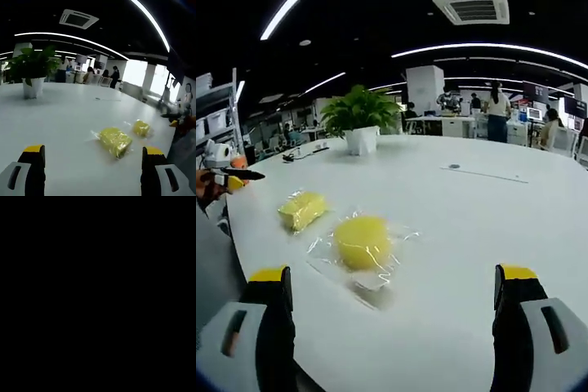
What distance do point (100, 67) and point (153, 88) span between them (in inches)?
118.39

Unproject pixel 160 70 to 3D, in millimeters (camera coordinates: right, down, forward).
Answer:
(3392, -1596, 3602)

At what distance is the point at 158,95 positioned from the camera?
366.4 cm

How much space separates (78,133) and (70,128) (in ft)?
0.12

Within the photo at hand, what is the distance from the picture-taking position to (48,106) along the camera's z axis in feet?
1.26

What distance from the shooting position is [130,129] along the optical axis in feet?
1.19

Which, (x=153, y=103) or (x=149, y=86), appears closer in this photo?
(x=153, y=103)

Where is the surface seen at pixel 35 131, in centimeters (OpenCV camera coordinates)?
(-19.9, 10.1, 20.6)

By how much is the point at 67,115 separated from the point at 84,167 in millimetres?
242

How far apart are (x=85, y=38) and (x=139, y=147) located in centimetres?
438.8

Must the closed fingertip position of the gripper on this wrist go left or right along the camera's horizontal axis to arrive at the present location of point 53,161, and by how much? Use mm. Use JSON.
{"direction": "left", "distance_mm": 95}

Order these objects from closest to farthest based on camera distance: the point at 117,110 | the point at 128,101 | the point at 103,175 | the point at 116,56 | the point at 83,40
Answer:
the point at 103,175, the point at 117,110, the point at 128,101, the point at 83,40, the point at 116,56

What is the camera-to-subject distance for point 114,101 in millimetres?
723

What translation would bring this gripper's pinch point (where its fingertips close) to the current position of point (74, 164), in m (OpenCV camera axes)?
(-0.046, 0.092, 0.032)

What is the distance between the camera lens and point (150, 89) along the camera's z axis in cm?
410.8

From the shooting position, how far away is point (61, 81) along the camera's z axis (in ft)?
8.43

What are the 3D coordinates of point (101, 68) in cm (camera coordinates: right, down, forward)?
(18.6, -134.7, 383.1)

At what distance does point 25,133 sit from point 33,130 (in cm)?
3.0

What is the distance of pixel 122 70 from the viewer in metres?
5.48

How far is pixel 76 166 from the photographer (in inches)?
5.86

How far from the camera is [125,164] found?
17.7cm

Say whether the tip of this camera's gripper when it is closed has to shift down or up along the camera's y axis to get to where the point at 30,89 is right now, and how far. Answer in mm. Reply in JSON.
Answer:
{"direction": "up", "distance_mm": 118}

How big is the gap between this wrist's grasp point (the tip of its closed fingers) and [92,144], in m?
0.14

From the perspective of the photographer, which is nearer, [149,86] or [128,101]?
[128,101]

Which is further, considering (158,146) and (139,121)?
(139,121)

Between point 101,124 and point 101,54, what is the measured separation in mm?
6437

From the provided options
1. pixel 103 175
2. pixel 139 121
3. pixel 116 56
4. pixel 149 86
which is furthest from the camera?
pixel 116 56
